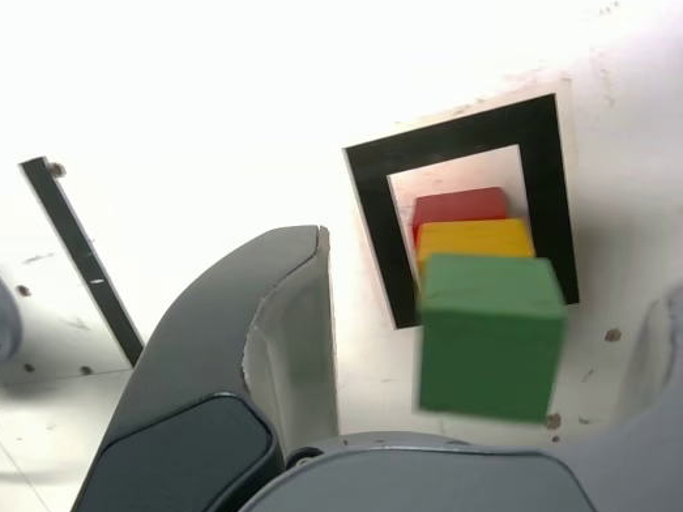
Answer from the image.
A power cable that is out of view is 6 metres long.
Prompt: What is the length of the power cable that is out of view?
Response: The power cable is 6 metres long.

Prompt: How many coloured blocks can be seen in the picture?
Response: There are three coloured blocks.

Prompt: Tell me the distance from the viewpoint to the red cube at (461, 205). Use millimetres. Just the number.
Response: 234

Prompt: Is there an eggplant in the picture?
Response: No, there isn't.

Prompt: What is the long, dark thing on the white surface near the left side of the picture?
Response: It is a straight black strip.

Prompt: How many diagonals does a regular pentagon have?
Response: Five diagonals

